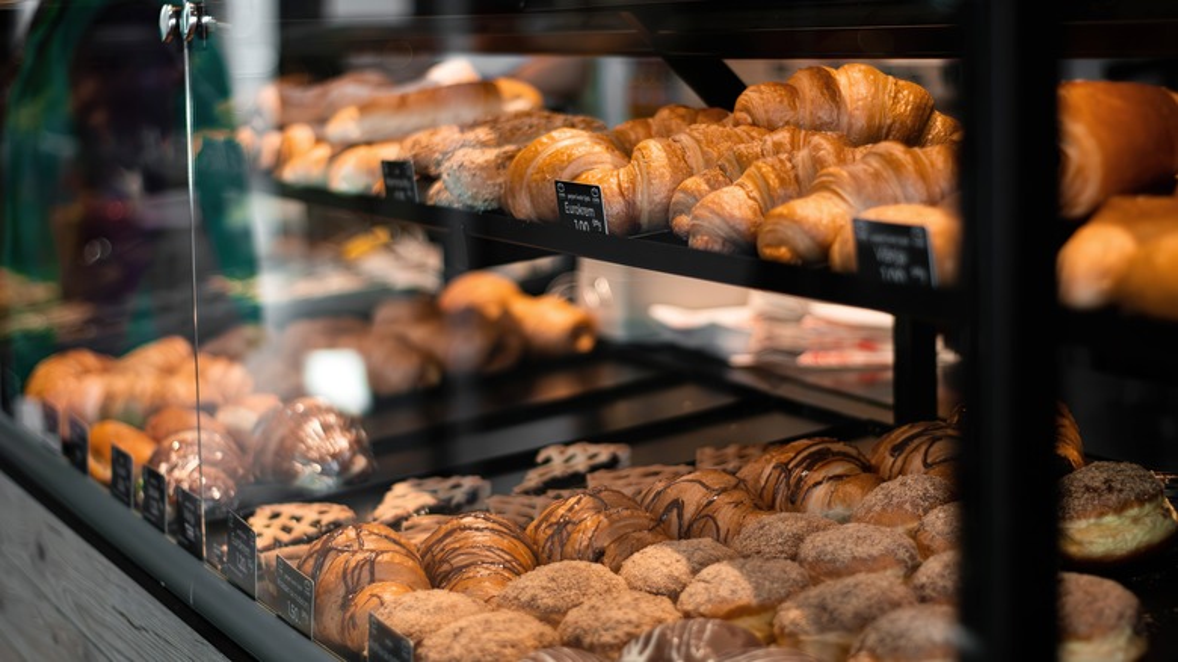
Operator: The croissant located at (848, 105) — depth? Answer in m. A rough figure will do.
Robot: Maybe 1.3 m.
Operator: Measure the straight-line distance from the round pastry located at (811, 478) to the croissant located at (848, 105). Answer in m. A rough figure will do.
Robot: It's about 0.3 m.
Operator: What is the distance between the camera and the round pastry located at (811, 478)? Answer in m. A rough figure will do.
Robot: It's roughly 1.4 m from the lens.
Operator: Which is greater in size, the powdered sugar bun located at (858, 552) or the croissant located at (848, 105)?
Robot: The croissant is bigger in reality.
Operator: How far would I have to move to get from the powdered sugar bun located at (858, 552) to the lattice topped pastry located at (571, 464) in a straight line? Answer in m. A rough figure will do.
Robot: They're about 0.5 m apart.
